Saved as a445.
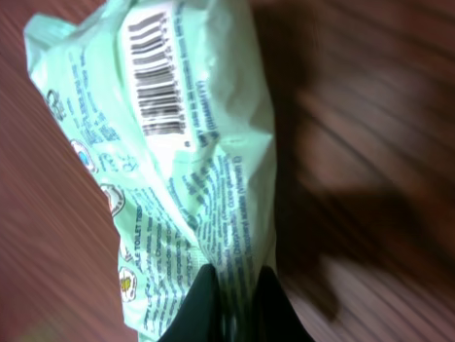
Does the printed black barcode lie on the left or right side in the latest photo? Left
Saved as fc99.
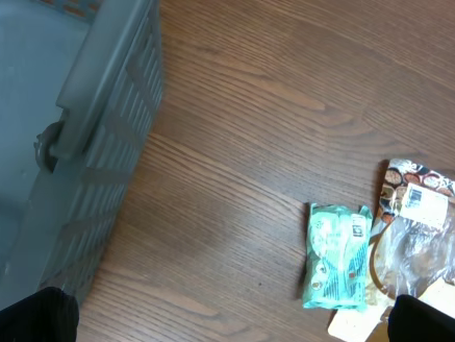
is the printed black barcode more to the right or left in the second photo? Right
